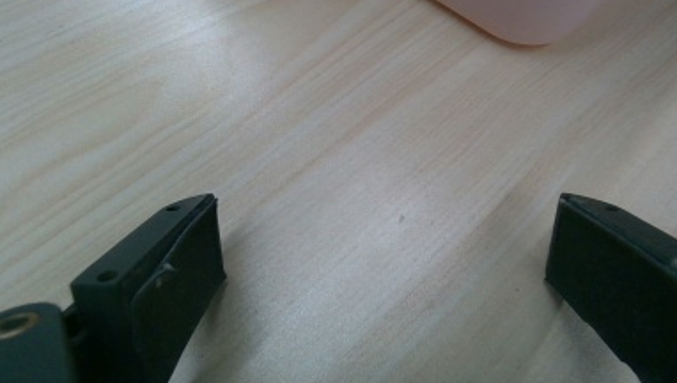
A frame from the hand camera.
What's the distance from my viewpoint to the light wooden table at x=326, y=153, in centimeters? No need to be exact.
approximately 15cm
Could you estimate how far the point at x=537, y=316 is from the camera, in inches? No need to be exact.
approximately 5in
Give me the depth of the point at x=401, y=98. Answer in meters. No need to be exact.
approximately 0.16m
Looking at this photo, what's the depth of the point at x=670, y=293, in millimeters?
approximately 65mm
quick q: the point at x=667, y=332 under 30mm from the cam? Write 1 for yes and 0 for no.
0
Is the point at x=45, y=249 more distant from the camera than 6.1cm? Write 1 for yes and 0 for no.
1
